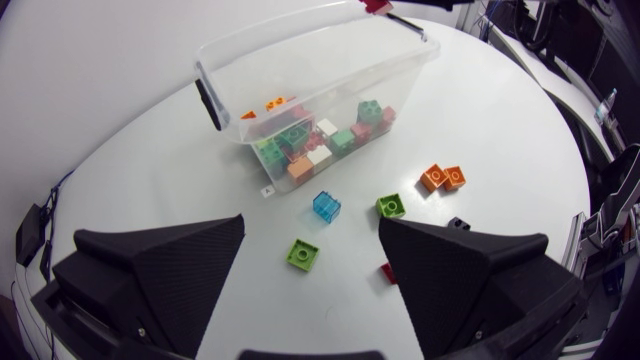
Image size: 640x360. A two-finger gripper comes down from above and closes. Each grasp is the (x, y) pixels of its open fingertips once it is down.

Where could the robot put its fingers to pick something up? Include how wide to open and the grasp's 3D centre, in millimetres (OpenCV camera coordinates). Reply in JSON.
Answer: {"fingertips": [[284, 247], [322, 265]], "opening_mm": 54, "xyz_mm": [-9, 118, 270]}

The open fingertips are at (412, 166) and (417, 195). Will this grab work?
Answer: No

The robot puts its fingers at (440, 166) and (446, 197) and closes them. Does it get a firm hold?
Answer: Yes

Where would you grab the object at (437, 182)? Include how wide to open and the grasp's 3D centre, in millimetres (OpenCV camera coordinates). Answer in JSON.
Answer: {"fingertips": [[427, 162], [441, 200]], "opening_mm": 69, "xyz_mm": [194, 28, 318]}

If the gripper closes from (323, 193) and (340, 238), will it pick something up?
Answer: No

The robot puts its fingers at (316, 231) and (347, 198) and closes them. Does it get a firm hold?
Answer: Yes

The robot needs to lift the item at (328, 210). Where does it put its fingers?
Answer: [[309, 220], [343, 198]]

